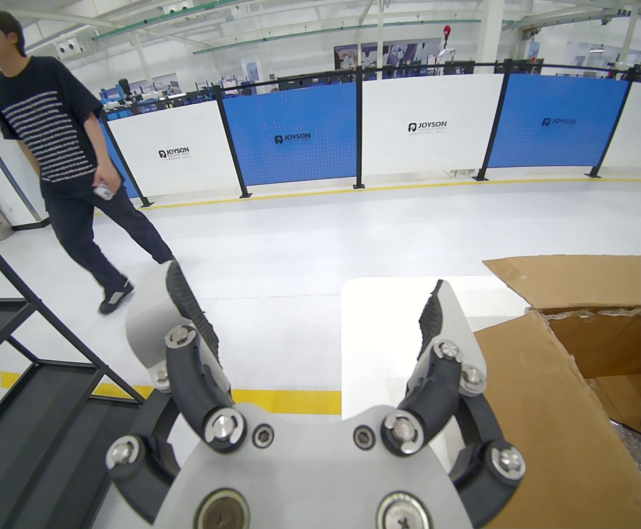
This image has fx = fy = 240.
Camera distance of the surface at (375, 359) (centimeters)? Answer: It's roughly 40.0 cm from the lens.
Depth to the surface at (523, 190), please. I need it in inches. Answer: Somewhere near 93.6 in.
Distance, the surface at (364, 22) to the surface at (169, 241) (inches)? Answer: I'd say 207.9 in.
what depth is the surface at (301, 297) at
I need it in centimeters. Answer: Looks like 147.9 cm.
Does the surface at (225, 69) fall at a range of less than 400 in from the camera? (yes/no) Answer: Yes.
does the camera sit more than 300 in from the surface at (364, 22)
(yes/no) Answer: No.
